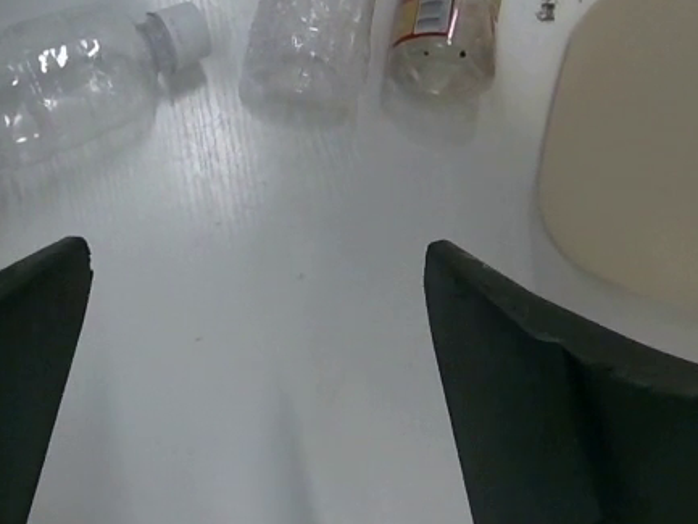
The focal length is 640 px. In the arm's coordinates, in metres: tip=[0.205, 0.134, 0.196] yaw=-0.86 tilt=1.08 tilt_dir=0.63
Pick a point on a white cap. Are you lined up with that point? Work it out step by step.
White cap: at (179, 36)
Where the gripper would land, going straight down: (211, 281)
Gap right in the image: about -0.021 m
Gap up in the image: about 0.117 m
Image right, in the arm's axes = (cos(yaw), sin(yaw)) = (cos(-0.86), sin(-0.86)) = (0.652, -0.758)
Image up, in the arm's axes = (-sin(yaw), cos(yaw)) = (0.758, 0.652)
Move = gap right * image right + gap up * image up = -0.021 * (0.652, -0.758) + 0.117 * (0.758, 0.652) = (0.075, 0.092) m
Goal = tip + move = (0.205, 0.134) + (0.075, 0.092) = (0.280, 0.226) m
Length of the move = sqrt(0.075^2 + 0.092^2) = 0.119 m
Lined up (within 0.02 m)? 0.119 >= 0.02, so no
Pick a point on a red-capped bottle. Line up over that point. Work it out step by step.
Red-capped bottle: at (445, 28)
Where the gripper would land, going straight down: (211, 281)
Gap right in the image: about 0.110 m
Gap up in the image: about 0.124 m
Image right, in the arm's axes = (cos(yaw), sin(yaw)) = (cos(-0.86), sin(-0.86)) = (0.652, -0.758)
Image up, in the arm's axes = (-sin(yaw), cos(yaw)) = (0.758, 0.652)
Move = gap right * image right + gap up * image up = 0.110 * (0.652, -0.758) + 0.124 * (0.758, 0.652) = (0.166, -0.003) m
Goal = tip + move = (0.205, 0.134) + (0.166, -0.003) = (0.371, 0.131) m
Length of the move = sqrt(0.166^2 + (-0.003)^2) = 0.166 m
Lined up to begin with (within 0.02 m)? 0.166 >= 0.02, so no
